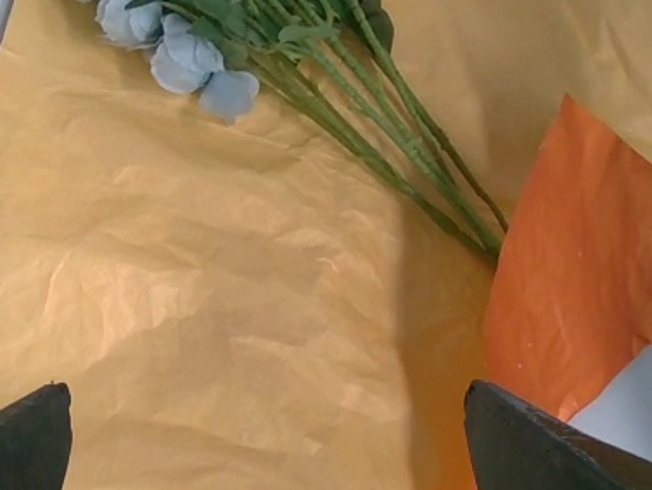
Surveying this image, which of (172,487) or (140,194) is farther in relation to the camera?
(140,194)

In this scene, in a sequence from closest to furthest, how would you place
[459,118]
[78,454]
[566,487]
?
[566,487] → [78,454] → [459,118]

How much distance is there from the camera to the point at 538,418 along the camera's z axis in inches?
4.62

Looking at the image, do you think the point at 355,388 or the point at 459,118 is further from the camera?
the point at 459,118

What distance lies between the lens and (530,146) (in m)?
0.496

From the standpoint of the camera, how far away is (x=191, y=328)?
1.170 feet

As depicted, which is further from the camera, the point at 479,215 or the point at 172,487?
the point at 479,215

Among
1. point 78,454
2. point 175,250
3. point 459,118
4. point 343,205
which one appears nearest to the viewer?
point 78,454

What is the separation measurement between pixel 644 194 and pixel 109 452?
348mm

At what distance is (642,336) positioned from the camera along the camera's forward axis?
47.7cm

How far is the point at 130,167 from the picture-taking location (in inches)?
14.71

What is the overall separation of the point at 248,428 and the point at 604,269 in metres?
0.248

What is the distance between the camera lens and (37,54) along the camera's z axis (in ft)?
1.220

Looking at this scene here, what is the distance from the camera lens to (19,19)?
1.225ft

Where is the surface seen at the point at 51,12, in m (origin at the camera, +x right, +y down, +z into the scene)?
(-0.155, -0.130, 0.383)

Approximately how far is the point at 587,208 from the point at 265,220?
0.629 ft

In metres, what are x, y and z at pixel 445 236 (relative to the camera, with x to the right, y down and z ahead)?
(0.076, -0.004, 0.444)

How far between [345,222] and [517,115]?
0.550 ft

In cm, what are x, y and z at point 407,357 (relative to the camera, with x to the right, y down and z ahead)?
(4.8, 6.8, 40.3)

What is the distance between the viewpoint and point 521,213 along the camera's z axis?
391mm

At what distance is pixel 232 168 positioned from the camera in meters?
0.399

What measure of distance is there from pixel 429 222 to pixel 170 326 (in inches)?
7.18

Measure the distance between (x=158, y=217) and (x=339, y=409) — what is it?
0.146m
